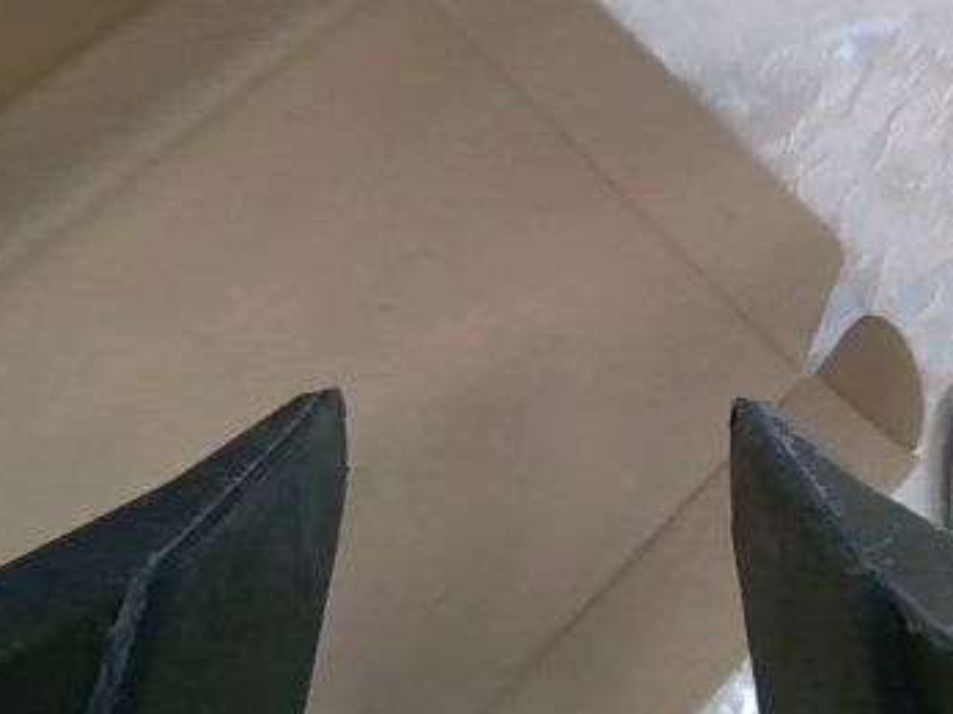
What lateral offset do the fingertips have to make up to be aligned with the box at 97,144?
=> 9.8 cm to the left
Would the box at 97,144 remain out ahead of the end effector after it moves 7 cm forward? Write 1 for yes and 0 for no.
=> 1
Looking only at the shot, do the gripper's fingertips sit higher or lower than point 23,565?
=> higher
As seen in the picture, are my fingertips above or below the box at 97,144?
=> below
